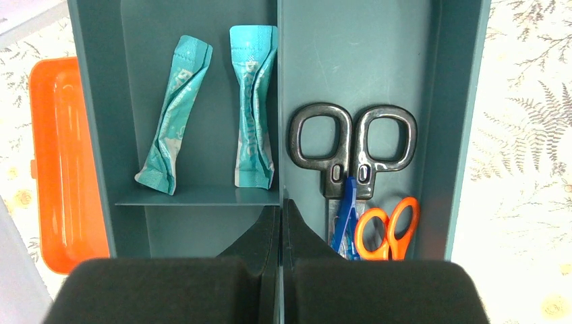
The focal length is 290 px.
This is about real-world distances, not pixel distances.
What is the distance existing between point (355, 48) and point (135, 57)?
0.107 metres

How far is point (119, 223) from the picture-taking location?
0.137 metres

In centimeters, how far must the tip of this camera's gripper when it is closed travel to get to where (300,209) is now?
1.3

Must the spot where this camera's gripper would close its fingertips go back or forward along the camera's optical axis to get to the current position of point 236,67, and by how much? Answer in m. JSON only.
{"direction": "back", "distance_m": 0.018}

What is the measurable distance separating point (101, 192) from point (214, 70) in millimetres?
76

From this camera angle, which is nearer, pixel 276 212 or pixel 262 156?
pixel 276 212

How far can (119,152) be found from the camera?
0.447 feet

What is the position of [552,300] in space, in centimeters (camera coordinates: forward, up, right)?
(36.4, -17.0, 33.5)

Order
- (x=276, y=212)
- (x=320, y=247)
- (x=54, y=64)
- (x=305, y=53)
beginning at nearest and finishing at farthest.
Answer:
1. (x=320, y=247)
2. (x=276, y=212)
3. (x=305, y=53)
4. (x=54, y=64)

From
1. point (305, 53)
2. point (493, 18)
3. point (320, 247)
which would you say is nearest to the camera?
point (320, 247)

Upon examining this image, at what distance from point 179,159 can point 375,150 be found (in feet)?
0.334

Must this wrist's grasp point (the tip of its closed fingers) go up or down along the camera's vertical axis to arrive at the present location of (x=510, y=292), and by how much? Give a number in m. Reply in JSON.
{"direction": "down", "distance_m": 0.144}

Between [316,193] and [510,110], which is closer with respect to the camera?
[316,193]

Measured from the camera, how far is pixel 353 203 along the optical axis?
5.64 inches

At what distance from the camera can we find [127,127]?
14.2 centimetres

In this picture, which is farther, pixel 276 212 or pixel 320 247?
pixel 276 212

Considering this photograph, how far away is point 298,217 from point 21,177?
1.511 feet

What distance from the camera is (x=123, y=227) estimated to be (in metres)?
0.141

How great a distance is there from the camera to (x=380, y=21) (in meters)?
0.135

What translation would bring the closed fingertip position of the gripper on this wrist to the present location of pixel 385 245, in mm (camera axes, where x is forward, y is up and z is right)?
(4, -24, 54)

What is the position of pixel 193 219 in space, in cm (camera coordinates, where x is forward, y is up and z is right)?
(15.9, -3.0, -5.2)

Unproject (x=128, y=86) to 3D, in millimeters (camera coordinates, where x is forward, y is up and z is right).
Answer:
(142, 39, -78)

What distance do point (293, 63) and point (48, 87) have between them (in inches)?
11.62

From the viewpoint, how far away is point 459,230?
364mm

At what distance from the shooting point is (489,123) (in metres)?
0.353

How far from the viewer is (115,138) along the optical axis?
133 mm

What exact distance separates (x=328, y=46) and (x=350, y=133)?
4.3cm
